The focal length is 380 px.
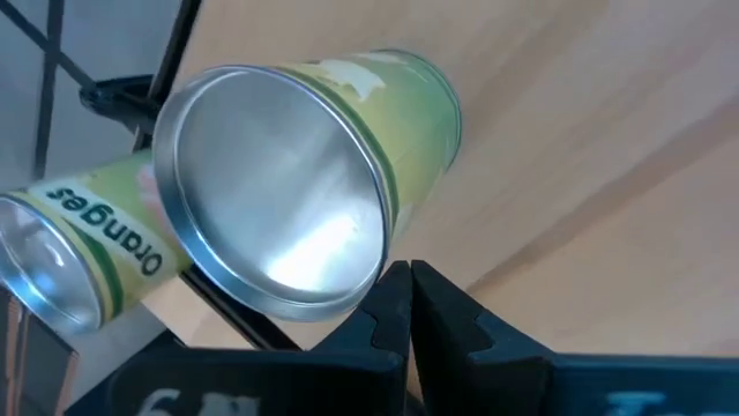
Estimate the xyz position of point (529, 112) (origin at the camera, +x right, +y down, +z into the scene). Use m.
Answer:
(0.064, -0.040, 0.151)

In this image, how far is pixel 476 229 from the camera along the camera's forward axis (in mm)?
181

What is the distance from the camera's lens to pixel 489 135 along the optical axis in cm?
16.1

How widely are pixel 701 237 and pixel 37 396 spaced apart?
492.9 cm

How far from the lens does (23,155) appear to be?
1.746 m

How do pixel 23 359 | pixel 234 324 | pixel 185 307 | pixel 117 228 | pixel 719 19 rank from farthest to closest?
pixel 23 359, pixel 185 307, pixel 234 324, pixel 117 228, pixel 719 19

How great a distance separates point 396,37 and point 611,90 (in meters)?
0.086

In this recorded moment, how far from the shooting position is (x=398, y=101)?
4.81 inches

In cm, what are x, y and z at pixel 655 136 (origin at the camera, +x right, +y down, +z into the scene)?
(10.6, -2.8, 13.9)

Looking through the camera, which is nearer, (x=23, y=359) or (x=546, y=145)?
(x=546, y=145)

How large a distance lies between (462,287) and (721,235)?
0.422ft

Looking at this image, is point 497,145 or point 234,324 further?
point 234,324

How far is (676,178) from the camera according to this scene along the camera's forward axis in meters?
0.179

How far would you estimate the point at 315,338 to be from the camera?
267 millimetres

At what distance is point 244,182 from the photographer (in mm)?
133

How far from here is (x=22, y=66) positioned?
1487 millimetres

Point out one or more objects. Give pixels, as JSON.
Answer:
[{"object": "silvery-topped can", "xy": [375, 250]}]

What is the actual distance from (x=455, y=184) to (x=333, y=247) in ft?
0.240
